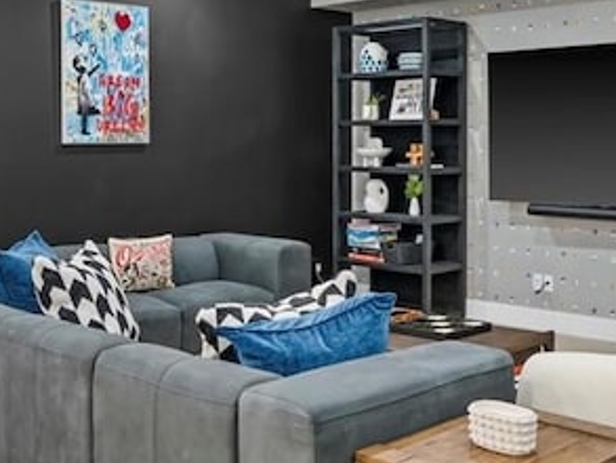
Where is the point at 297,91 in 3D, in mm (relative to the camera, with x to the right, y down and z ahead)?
(-76, -1050, 6925)

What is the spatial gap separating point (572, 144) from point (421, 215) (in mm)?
1169

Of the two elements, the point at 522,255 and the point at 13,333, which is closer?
the point at 13,333

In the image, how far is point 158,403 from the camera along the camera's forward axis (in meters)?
2.60

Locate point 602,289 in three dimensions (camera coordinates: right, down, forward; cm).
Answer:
(185, 37, 574)

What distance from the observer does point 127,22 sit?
19.3 feet

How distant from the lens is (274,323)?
8.57ft

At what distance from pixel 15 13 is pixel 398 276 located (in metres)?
3.21

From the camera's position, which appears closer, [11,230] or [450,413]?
[450,413]

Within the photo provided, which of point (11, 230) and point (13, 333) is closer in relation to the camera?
point (13, 333)

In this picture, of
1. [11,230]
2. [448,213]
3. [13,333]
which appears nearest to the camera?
[13,333]

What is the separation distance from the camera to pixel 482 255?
643 cm

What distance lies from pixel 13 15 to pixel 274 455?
4.02 m

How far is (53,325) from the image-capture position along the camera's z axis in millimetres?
3172

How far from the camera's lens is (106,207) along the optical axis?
591cm

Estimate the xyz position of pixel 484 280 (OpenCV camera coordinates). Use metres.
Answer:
(1.24, 0.34, 6.43)

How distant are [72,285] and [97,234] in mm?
2396

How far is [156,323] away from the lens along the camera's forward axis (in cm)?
476

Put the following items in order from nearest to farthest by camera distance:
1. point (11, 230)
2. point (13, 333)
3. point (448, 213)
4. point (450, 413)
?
point (450, 413) < point (13, 333) < point (11, 230) < point (448, 213)

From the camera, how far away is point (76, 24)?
5.68 m

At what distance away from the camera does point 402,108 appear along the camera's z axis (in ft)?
21.4

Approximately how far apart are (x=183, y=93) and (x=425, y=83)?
1.63m

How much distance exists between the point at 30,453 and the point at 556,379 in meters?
1.74
